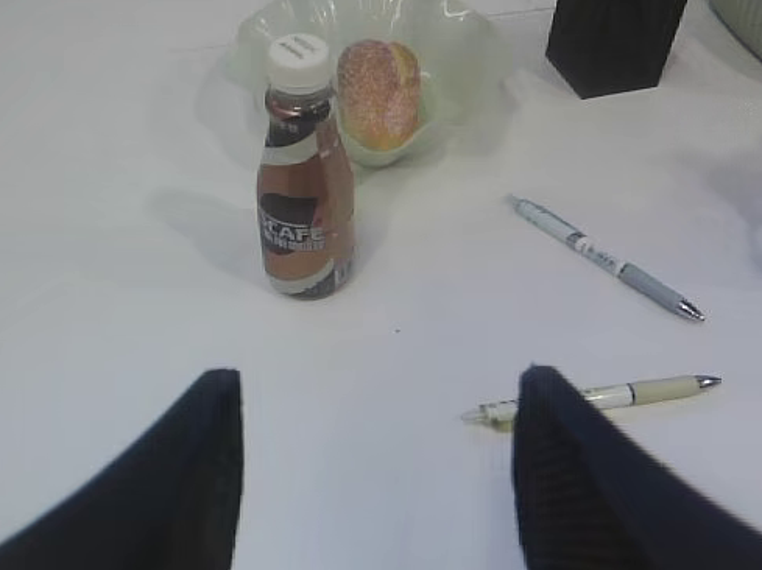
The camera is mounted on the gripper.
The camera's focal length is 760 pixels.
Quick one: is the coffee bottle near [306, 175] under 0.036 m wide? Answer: No
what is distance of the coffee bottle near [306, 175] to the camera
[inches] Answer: It's about 16.2 in away.
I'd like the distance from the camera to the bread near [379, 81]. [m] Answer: The bread near [379, 81] sits about 0.547 m away.
